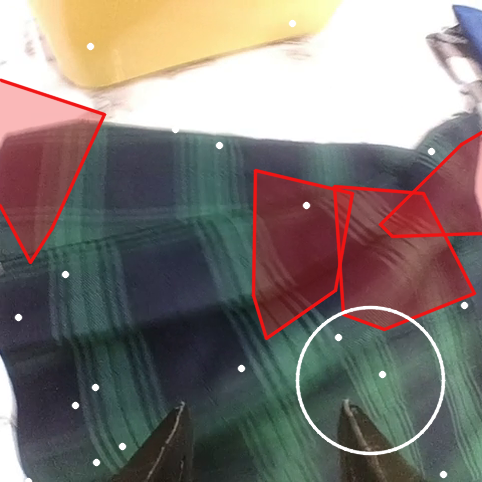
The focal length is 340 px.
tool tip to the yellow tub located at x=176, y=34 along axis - 18.8 centimetres.
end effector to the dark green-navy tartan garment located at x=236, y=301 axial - 7.5 centimetres.
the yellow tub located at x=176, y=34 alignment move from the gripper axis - 6.4 centimetres to the left, 14.1 centimetres up.
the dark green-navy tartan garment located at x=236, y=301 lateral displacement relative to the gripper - 1.4 centimetres to the left.
